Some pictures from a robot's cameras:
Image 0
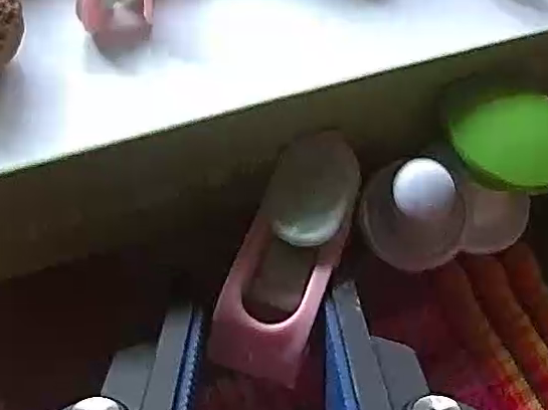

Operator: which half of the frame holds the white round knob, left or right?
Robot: right
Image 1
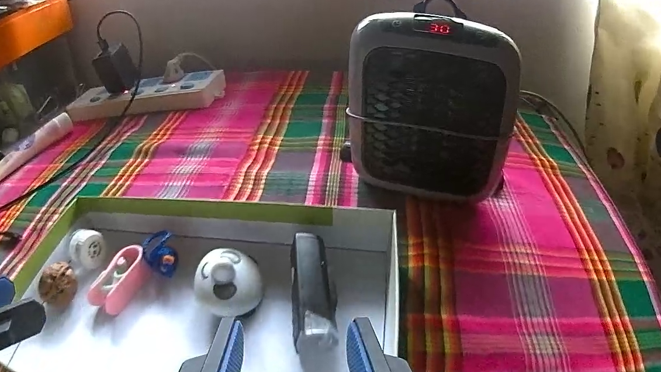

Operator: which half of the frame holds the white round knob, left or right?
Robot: left
